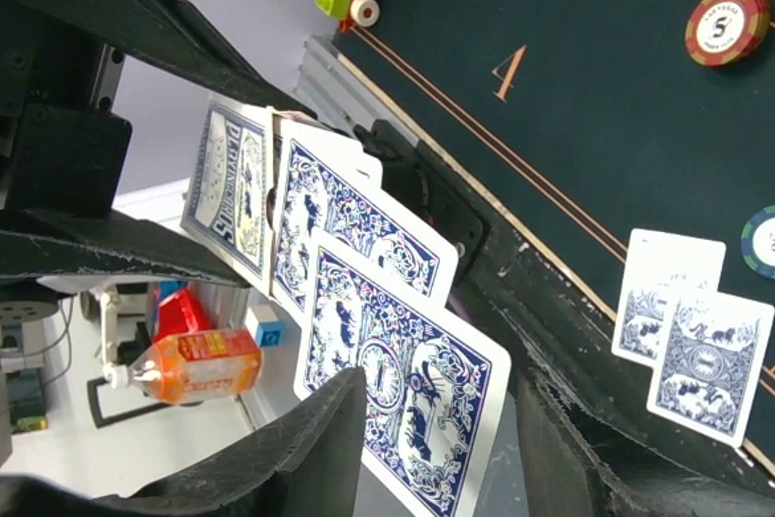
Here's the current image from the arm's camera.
Measure the gap from the fingertips to the foremost card at (x=400, y=361). Reply in plain English.
Straight-line range from the fingertips to the foremost card at (x=400, y=361): 17 mm.
